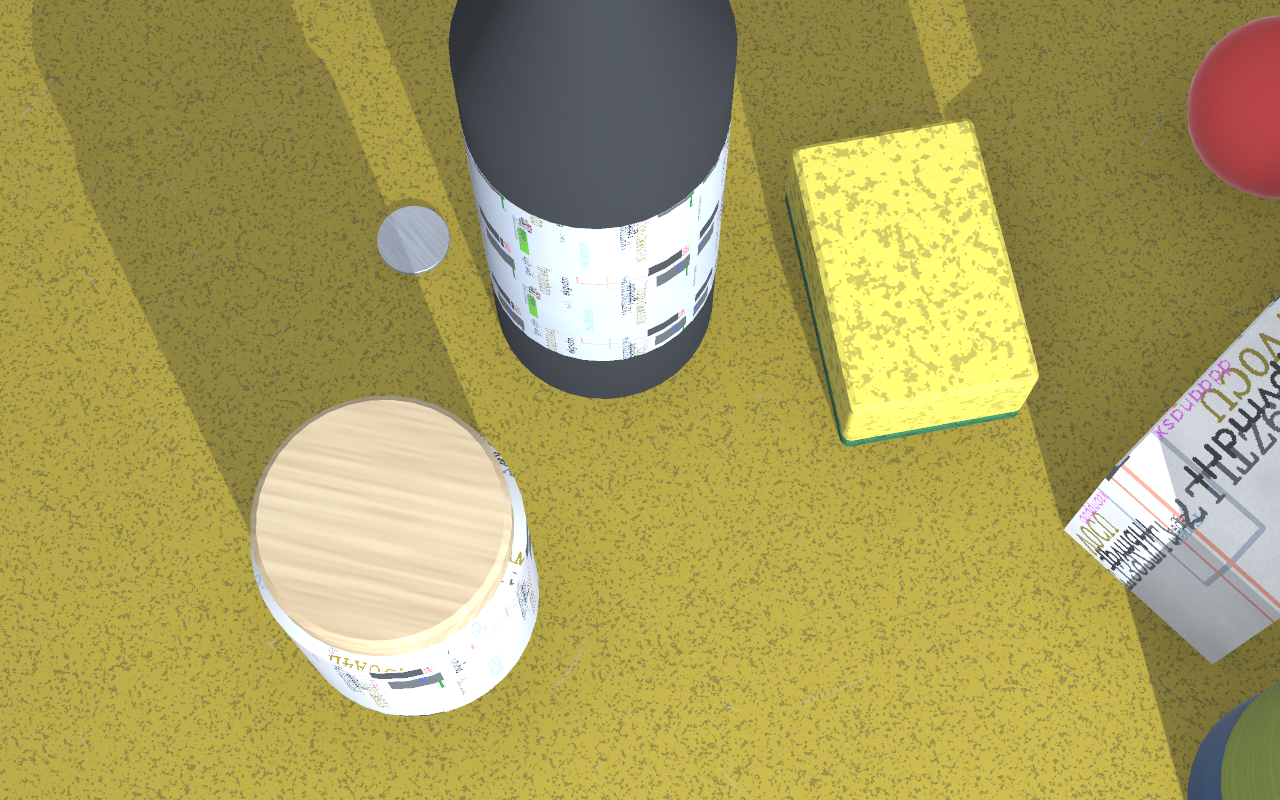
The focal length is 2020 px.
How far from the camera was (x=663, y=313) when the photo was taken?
630mm

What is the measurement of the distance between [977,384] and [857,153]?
0.294 ft

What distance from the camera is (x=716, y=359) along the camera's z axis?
2.295 ft

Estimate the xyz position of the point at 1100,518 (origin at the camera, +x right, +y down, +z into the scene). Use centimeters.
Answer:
(14.8, 3.8, 64.7)

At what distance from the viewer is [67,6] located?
2.434ft

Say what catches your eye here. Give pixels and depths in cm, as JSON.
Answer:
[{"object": "jar", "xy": [396, 554], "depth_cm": 57.0}]

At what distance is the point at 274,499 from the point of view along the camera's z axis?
575mm

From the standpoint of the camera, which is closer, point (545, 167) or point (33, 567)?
point (545, 167)

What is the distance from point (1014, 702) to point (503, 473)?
0.20 metres

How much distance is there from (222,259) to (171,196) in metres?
0.03

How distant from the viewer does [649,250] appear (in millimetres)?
575

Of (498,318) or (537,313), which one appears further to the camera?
(498,318)

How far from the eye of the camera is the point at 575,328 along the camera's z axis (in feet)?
2.07

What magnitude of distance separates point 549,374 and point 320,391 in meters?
0.08

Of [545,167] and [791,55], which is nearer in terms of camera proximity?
[545,167]

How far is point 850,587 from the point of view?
67.5 centimetres

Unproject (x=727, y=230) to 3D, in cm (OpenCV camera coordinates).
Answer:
(3.1, -6.0, 71.5)

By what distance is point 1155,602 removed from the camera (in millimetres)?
664
